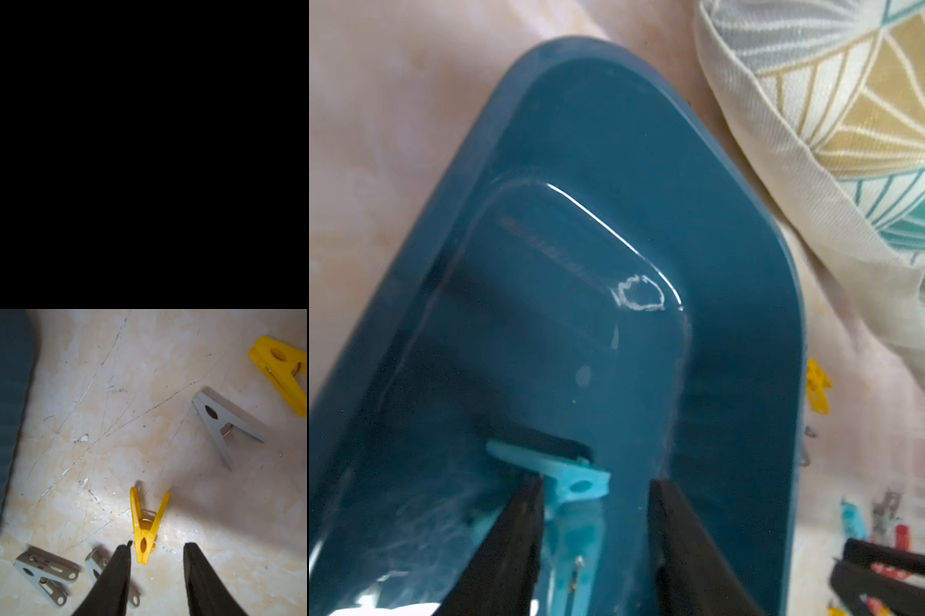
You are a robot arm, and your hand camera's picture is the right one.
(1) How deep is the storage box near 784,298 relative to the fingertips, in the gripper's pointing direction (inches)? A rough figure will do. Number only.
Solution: 3
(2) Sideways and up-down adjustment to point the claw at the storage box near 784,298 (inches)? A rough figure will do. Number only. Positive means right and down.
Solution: 4, -1
